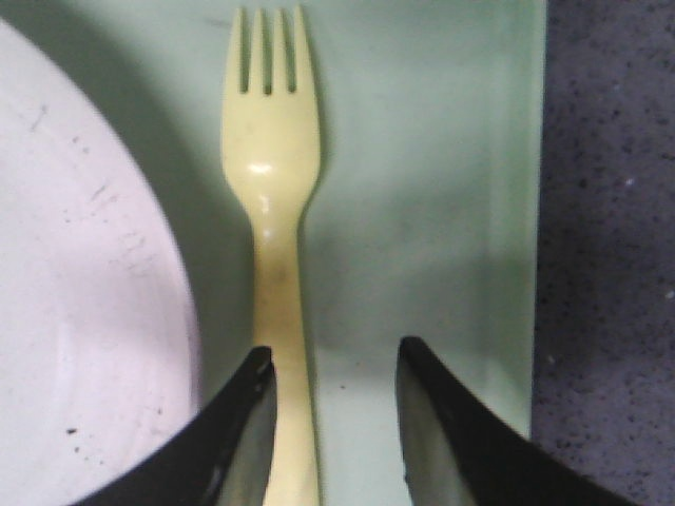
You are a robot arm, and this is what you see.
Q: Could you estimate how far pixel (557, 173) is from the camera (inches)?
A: Approx. 5.8in
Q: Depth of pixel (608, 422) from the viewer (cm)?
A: Approx. 15.8cm
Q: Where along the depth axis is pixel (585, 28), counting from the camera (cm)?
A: Approx. 14.4cm
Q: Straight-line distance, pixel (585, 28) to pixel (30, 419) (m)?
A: Approx. 0.189m
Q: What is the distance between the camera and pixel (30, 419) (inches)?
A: Approx. 5.8in
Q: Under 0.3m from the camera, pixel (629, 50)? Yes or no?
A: Yes
